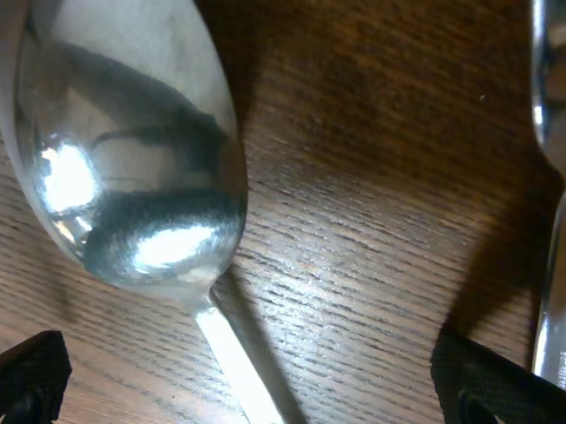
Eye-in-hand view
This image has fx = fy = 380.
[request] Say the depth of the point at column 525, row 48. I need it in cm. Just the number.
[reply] 6.7
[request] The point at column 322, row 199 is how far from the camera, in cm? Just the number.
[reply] 8.0
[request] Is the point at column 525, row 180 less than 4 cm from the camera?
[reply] Nope
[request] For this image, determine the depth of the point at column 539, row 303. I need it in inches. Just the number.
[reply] 3.7
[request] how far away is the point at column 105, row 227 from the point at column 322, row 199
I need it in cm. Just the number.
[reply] 4.3
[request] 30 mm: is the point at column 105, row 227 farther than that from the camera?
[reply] Yep
